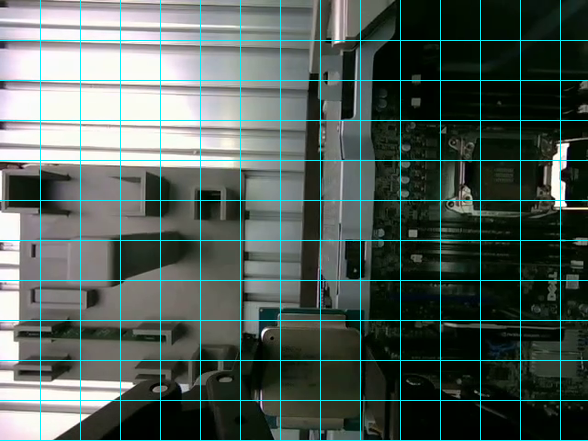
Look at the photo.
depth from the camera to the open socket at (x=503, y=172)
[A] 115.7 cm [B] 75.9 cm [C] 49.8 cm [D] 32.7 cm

[D] 32.7 cm

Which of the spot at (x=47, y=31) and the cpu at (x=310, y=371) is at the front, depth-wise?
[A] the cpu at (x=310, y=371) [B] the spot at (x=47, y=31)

[A] the cpu at (x=310, y=371)

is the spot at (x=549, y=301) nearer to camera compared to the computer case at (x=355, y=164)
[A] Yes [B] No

[B] No

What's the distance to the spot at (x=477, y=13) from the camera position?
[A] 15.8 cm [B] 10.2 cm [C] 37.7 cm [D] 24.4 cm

[D] 24.4 cm

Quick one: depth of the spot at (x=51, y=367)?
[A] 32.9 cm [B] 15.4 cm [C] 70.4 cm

[A] 32.9 cm

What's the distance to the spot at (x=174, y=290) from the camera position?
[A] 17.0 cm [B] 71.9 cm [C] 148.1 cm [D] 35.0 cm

[D] 35.0 cm

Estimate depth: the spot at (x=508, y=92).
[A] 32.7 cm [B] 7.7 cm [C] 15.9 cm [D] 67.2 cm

[A] 32.7 cm

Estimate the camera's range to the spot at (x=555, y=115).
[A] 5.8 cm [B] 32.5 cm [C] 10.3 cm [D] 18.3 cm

[B] 32.5 cm

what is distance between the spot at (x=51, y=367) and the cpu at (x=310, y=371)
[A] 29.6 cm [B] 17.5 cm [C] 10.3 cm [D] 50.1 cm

[A] 29.6 cm

